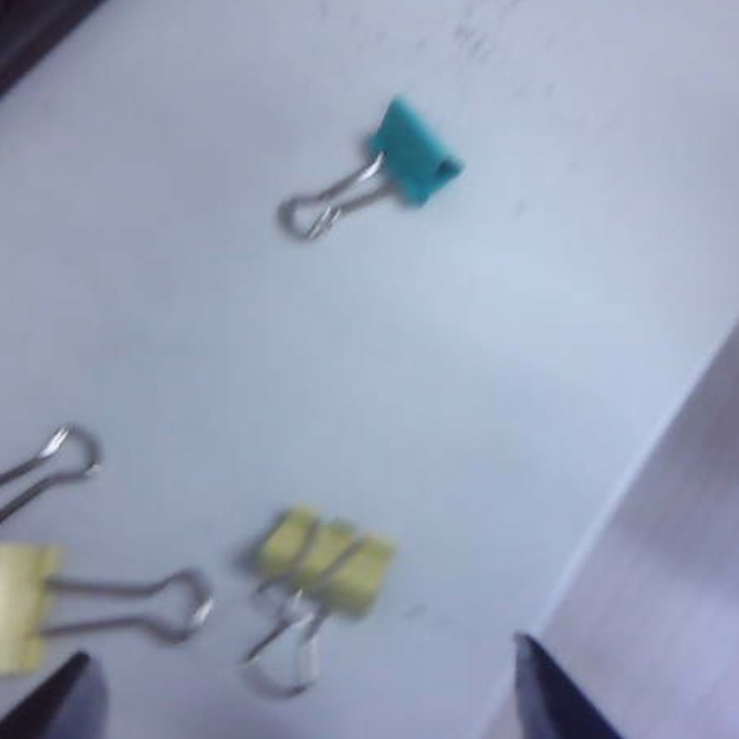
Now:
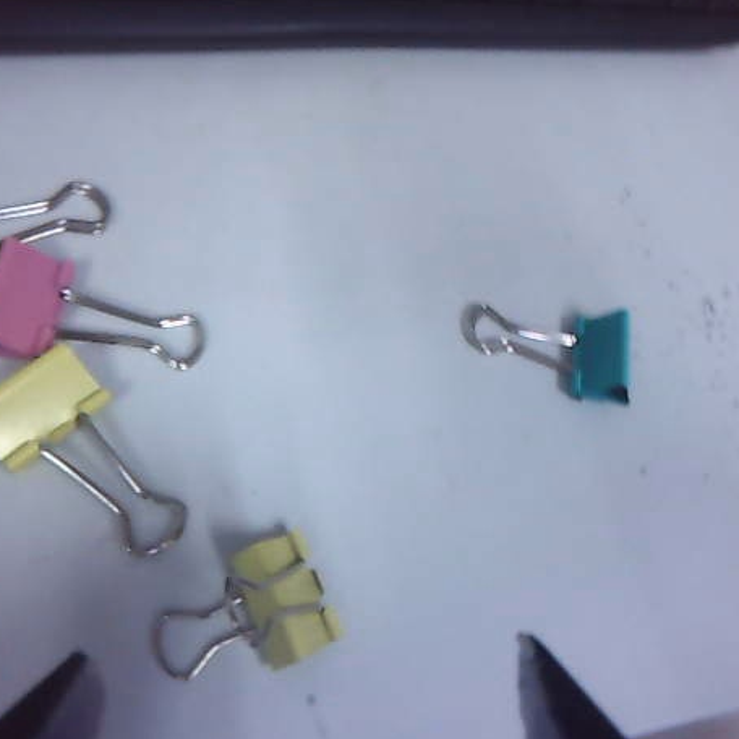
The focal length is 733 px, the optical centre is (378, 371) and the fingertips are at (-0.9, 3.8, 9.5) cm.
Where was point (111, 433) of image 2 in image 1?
[83, 572]
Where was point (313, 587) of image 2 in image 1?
[341, 534]
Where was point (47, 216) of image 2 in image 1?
out of view
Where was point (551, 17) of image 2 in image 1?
out of view
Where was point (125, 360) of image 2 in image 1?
[42, 508]
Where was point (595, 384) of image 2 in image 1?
[425, 178]
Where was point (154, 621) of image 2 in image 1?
[245, 669]
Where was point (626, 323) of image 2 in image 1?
[407, 106]
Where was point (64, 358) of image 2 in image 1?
out of view
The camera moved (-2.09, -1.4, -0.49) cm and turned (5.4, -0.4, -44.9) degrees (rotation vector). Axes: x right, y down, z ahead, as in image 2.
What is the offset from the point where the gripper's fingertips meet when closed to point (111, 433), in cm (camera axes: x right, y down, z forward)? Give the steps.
Same point in image 1: (83, 572)
Lens distortion: small
With the camera's turn undone = (83, 572) rotated by (-5.4, 0.4, 44.9) degrees = (2, 369)
Parallax in x = 2 - 111 = -109 px
Pixels from centre = 2 - 378 = -376 px
Depth = (focal length × move right - pixels from centre × move ahead) / parallax = (733 × (-2.09) - (-376) × (-0.49)) / (-109) = (-1531.97 - 184.24) / (-109) = -1716.21 / (-109) = 15.7 cm
Right of the camera = (x - centre x) × depth / focal length = (111 - 378) × 15.7 / 733 = -5.7 cm
Down from the camera = (y - centre y) × depth / focal length = (433 - 371) × 15.7 / 733 = 1.3 cm
From the fingertips = (right, down, depth) - fingertips = (-5.7, 1.3, 15.7) - (-0.9, 3.8, 9.5) = (-4.8, -2.5, 6.2) cm
Is that point where the fingertips would close? no
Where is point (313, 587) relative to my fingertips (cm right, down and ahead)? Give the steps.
Same point in image 1: (341, 534)
Lens distortion: small
With the camera's turn undone = (341, 534) rotated by (-5.4, 0.4, 44.9) degrees = (212, 527)
Parallax in x = 212 - 313 = -101 px
Pixels from centre = 212 - 378 = -166 px
Depth = (focal length × move right - pixels from centre × move ahead) / parallax = (733 × (-2.09) - (-166) × (-0.49)) / (-101) = (-1531.97 - 81.34) / (-101) = -1613.31 / (-101) = 16.0 cm
Right of the camera = (x - centre x) × depth / focal length = (313 - 378) × 16.0 / 733 = -1.4 cm
Down from the camera = (y - centre y) × depth / focal length = (587 - 371) × 16.0 / 733 = 4.7 cm
From the fingertips = (right, down, depth) - fingertips = (-1.4, 4.7, 16.0) - (-0.9, 3.8, 9.5) = (-0.5, 0.9, 6.5) cm
Is that point where the fingertips would close? no
